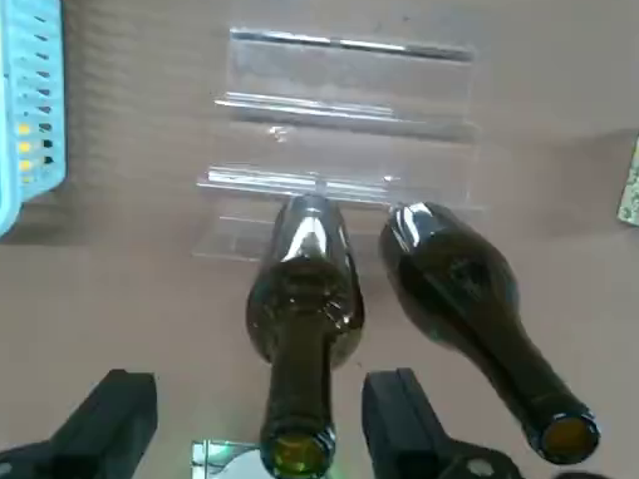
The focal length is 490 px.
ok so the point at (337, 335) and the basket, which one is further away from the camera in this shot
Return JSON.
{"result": "basket"}
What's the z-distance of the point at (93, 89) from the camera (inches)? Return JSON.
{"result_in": 23.1}
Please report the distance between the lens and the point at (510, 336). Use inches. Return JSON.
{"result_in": 10.6}
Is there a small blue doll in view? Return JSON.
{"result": false}
